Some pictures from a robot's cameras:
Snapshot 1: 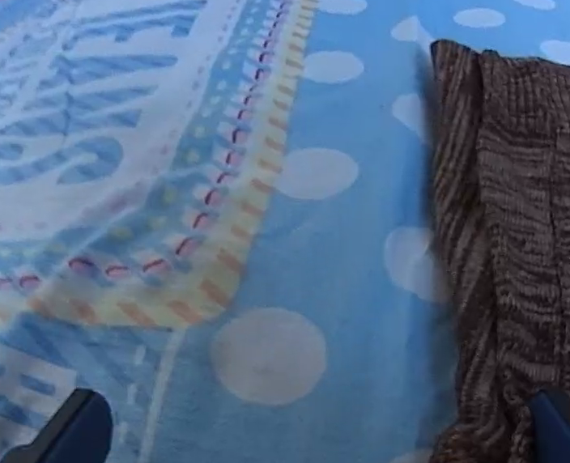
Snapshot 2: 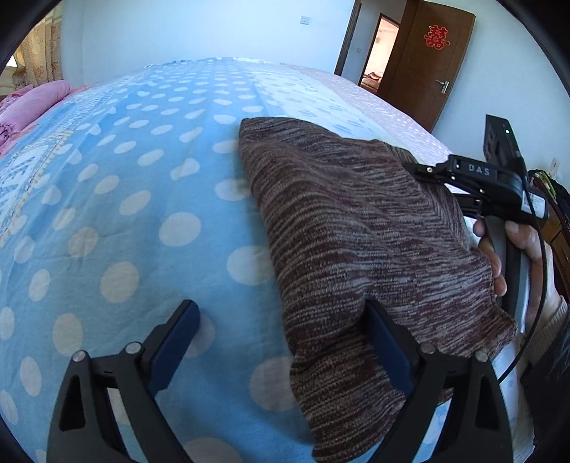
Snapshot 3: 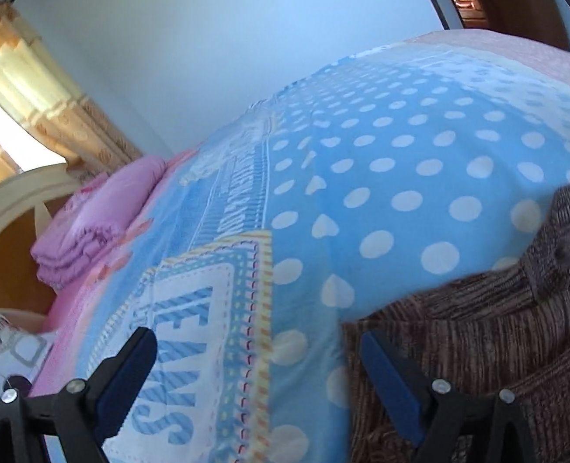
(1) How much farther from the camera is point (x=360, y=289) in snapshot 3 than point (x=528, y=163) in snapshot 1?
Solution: 1.3 inches.
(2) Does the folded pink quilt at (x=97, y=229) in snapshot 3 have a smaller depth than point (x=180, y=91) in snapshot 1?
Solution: No.
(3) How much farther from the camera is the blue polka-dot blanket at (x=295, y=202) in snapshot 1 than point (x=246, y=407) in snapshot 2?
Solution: 3.2 inches.
